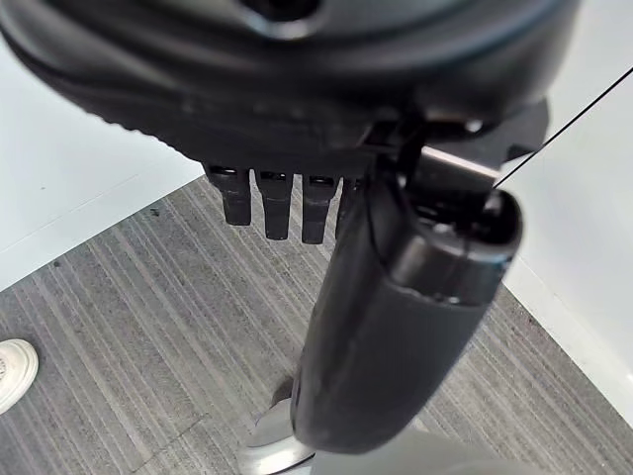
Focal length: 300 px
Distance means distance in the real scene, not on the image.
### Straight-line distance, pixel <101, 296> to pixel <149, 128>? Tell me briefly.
Around 0.697 meters.

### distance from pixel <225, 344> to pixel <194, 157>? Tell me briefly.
That's roughly 0.593 meters.

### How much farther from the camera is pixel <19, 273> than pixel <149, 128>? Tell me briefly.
0.519 meters, approximately.

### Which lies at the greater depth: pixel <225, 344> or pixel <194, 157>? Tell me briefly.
Probably pixel <225, 344>.

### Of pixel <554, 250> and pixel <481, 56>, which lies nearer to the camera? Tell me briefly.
Pixel <481, 56> is in front.

